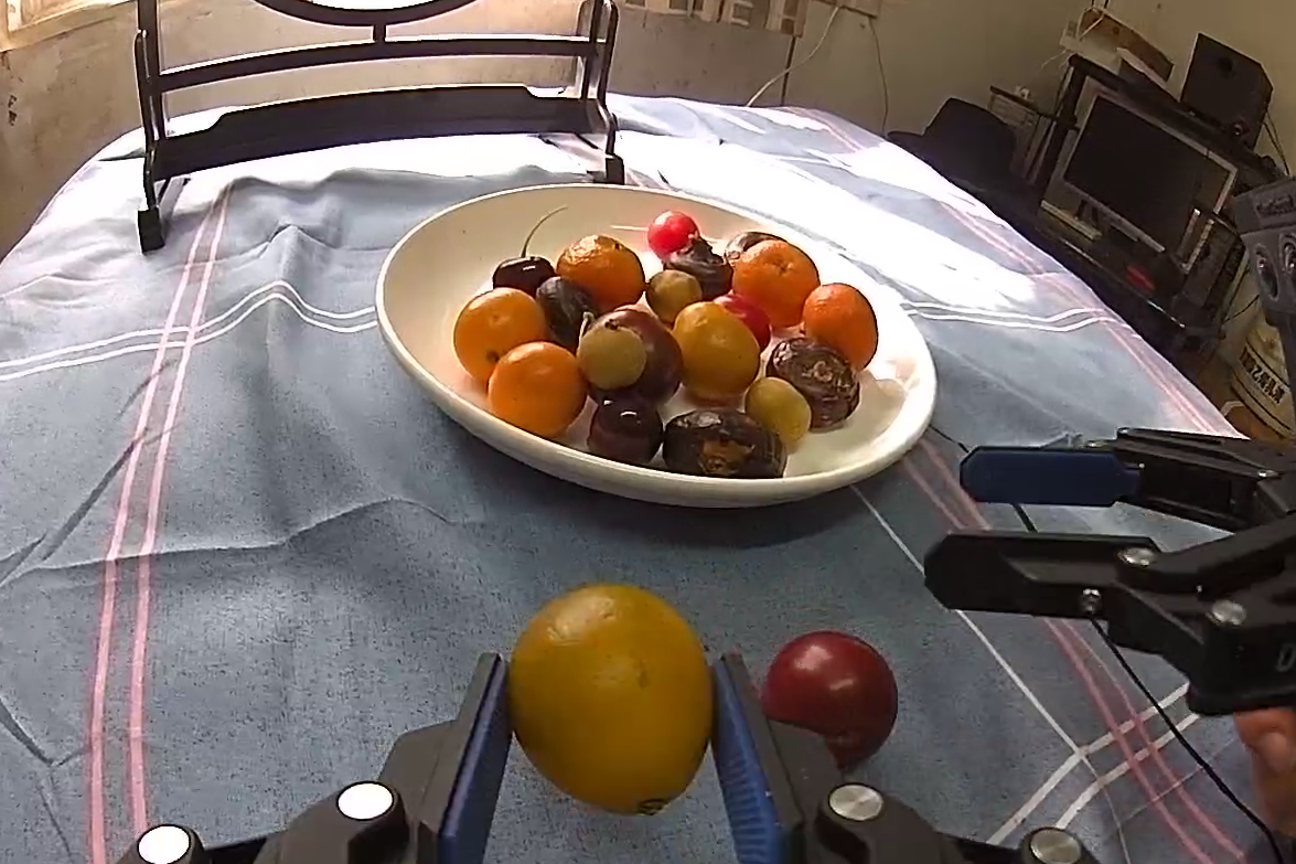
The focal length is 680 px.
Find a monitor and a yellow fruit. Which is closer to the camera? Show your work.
Monitor: pixel (1126, 163), depth ≈ 110.1 cm
Yellow fruit: pixel (612, 686), depth ≈ 10.5 cm
Depths: 10.5 < 110.1
Answer: yellow fruit
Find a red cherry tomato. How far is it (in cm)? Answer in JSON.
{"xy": [833, 686], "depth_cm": 16.4}
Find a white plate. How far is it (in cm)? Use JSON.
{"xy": [447, 258], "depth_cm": 31.6}
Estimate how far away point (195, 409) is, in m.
0.24
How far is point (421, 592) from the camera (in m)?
0.20
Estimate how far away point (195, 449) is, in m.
0.23
